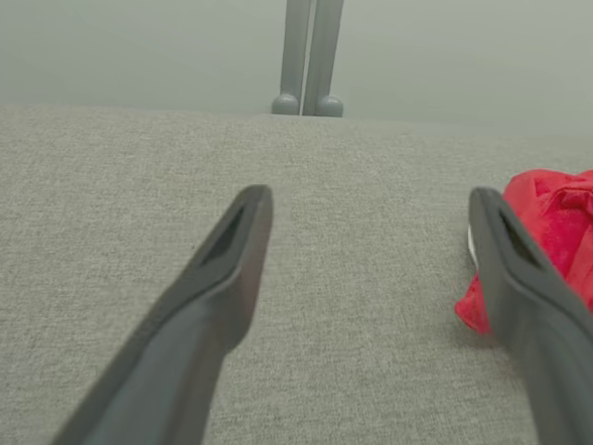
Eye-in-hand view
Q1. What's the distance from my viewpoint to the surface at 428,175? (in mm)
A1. 344 mm.

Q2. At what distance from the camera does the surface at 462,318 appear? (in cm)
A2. It's roughly 21.8 cm from the lens.

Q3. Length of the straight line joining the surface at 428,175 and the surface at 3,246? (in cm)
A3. It's about 25.7 cm.

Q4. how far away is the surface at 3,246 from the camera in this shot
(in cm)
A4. 25.7 cm from the camera.

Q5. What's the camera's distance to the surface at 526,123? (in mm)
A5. The camera is 820 mm from the surface at 526,123.

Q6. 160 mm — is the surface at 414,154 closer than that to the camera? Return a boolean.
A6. false

